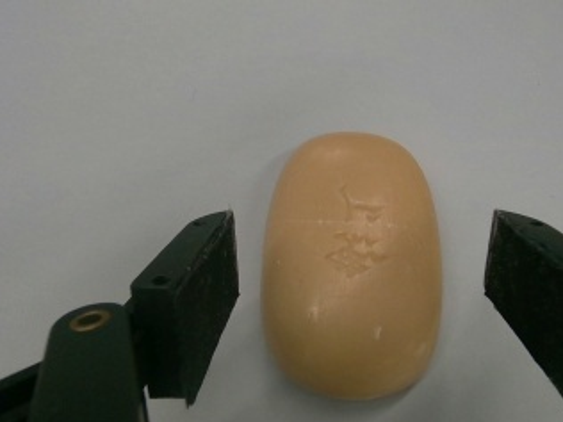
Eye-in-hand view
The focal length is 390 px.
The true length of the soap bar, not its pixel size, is 8.8 cm.
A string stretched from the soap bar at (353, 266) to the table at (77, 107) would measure 14.7 cm.
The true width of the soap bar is 5.4 cm.
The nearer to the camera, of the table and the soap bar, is the soap bar.
